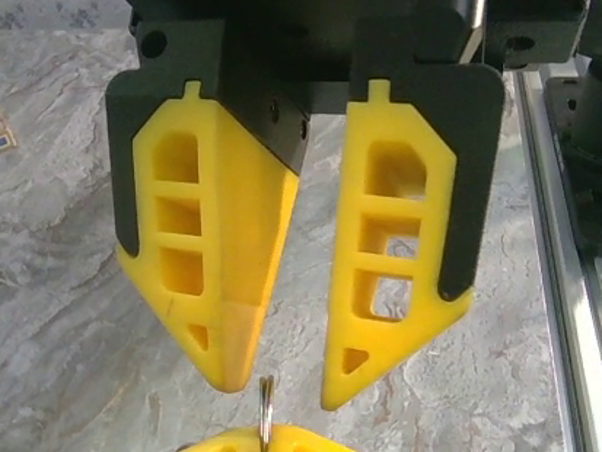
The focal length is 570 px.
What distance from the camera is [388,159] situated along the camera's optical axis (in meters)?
0.107

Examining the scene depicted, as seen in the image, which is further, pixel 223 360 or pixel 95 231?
pixel 95 231

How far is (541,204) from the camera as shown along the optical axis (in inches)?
15.33

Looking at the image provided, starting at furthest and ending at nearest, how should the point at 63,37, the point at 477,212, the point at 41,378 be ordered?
the point at 63,37, the point at 41,378, the point at 477,212

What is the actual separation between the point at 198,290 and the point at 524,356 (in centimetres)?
22.6

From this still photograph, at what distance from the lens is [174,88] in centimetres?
11.4

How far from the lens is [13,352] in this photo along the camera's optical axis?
0.320m

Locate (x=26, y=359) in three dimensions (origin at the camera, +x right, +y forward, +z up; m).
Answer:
(-0.159, 0.316, -0.077)

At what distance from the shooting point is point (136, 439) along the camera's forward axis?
276mm

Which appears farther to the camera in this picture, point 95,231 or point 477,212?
point 95,231

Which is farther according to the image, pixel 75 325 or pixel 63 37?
pixel 63 37

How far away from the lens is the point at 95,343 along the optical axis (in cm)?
32.1

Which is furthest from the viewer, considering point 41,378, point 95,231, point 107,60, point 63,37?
point 63,37

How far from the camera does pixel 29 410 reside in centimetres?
29.1

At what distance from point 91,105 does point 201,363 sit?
0.470 m

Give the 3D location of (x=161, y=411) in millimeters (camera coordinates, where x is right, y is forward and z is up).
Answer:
(-72, 287, -96)

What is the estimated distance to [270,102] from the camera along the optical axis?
0.139 meters

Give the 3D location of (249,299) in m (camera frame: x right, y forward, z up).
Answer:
(-0.012, 0.132, -0.017)

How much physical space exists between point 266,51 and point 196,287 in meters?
0.056

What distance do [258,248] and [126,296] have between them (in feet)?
0.778

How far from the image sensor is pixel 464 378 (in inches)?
11.56

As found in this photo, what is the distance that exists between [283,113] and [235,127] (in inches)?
1.23

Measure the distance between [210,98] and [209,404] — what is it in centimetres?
21.5
